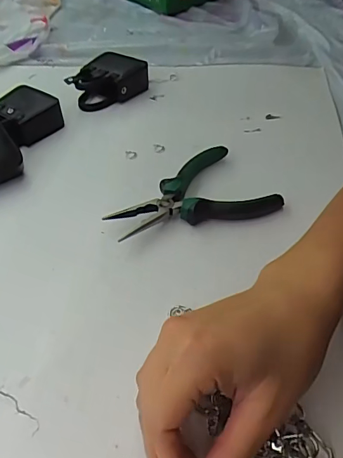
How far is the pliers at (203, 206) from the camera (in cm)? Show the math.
Edge pixels: (119, 238), (278, 210)
Real size parallel to the image plane ≈ 15.0 cm
Size in pixels = sqrt((278 - 119)^2 + (238 - 210)^2) = 161 px
Focal length ≈ 420 px
Depth = focal length * real size / size in pixels = 420 * 15.0 / 161 = 39.1 cm
